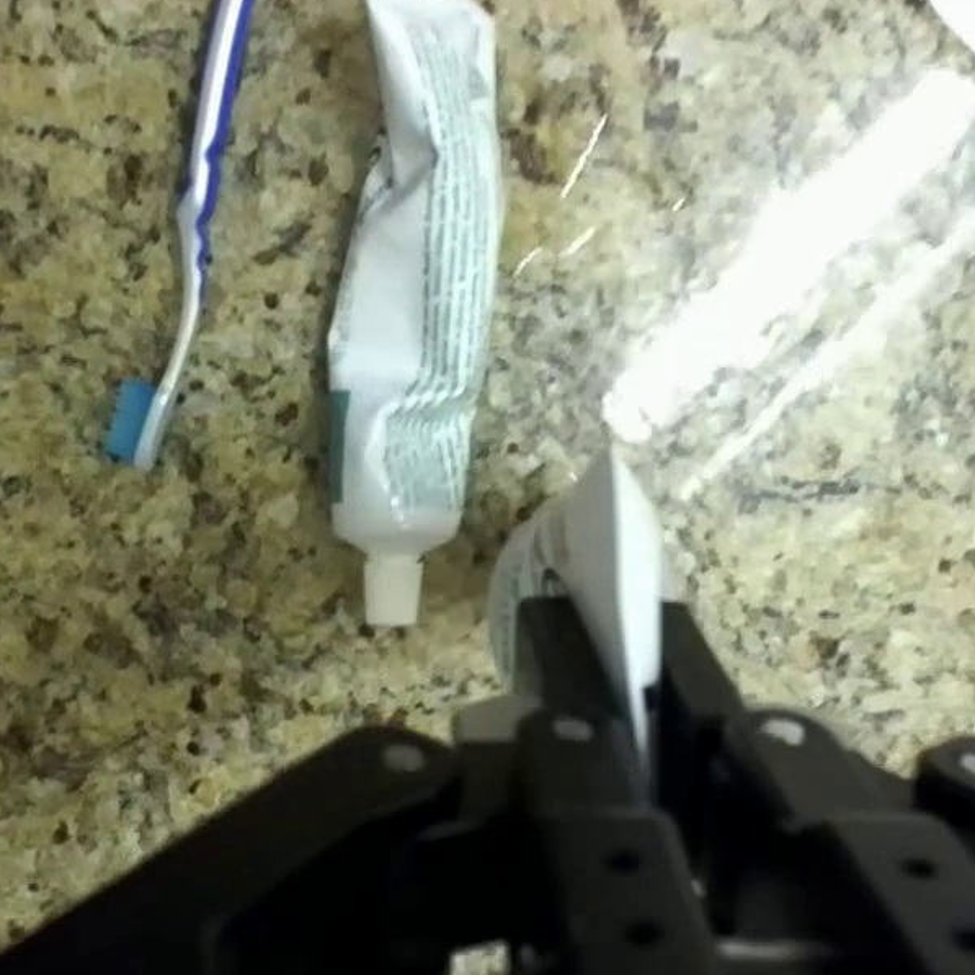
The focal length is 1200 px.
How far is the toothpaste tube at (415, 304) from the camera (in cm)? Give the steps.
True size ≈ 4.2 cm
Opposite edges: (339, 296), (489, 312)
Apparent size = √((489 − 339)² + (312 − 296)²) = 151 px
Distance = focal length × true size / apparent size = 1200 × 4.2 / 151 = 33.4 cm
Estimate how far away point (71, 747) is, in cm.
37.7
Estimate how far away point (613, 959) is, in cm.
8.5
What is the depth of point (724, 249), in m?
0.336
